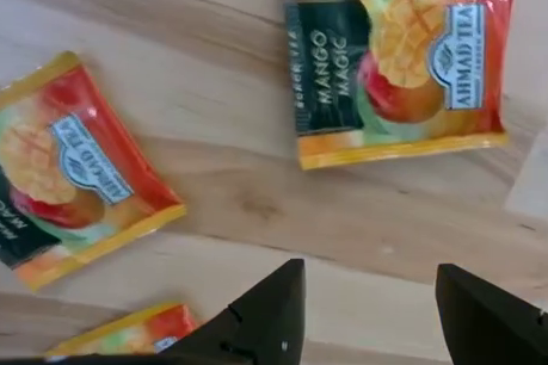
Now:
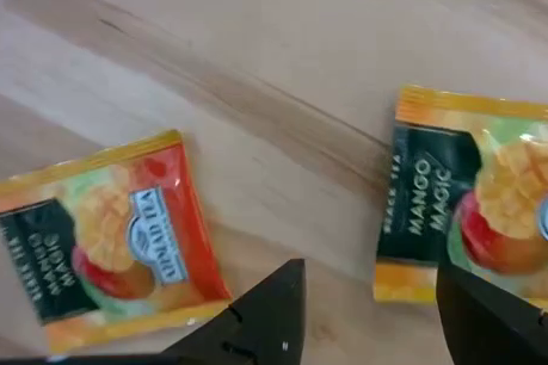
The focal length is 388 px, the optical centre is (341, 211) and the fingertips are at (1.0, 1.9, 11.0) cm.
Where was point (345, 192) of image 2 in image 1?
[252, 78]
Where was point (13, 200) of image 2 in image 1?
out of view
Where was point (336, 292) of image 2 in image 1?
[269, 174]
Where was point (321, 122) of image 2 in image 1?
[212, 12]
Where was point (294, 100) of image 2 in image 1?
out of view
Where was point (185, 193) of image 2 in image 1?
[103, 114]
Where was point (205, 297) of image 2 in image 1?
[156, 207]
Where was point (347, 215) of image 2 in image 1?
[258, 99]
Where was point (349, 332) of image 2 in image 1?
[291, 205]
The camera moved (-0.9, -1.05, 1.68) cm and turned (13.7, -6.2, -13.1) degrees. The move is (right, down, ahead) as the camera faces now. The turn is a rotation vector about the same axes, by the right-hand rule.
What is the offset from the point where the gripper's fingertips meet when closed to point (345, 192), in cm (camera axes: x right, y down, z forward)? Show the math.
Same point in image 1: (252, 78)
Lens distortion: small
Without the rotation = (252, 78) rotated by (-13.7, 6.2, 13.1) degrees = (319, 165)
Shift in y = 165 - 192 = -27 px
Pixels from centre = 165 - 211 = -46 px
Depth = (focal length × move down - pixels from centre × move ahead) / shift = (388 × (-1.05) - (-46) × 1.68) / (-27) = (-407.4 - (-77.28)) / (-27) = -330.12 / (-27) = 12.2 cm
Right of the camera = (x - centre x) × depth / focal length = (345 - 341) × 12.2 / 388 = 0.1 cm
Down from the camera = (y - centre y) × depth / focal length = (192 - 211) × 12.2 / 388 = -0.6 cm
From the fingertips = (right, down, depth) - fingertips = (0.1, -0.6, 12.2) - (1.0, 1.9, 11.0) = (-0.9, -2.5, 1.2) cm
Between the fingers? no
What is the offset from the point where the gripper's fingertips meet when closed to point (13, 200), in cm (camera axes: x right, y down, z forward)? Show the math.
Same point in image 1: out of view, so can't triangulate
Depth by eye ≈ 13.4 cm
Right of the camera ≈ -11.5 cm
Down from the camera ≈ -0.4 cm
From the fingertips = (right, down, depth) - fingertips = (-11.5, -0.4, 13.4) - (1.0, 1.9, 11.0) = (-12.5, -2.3, 2.4) cm
Between the fingers? no
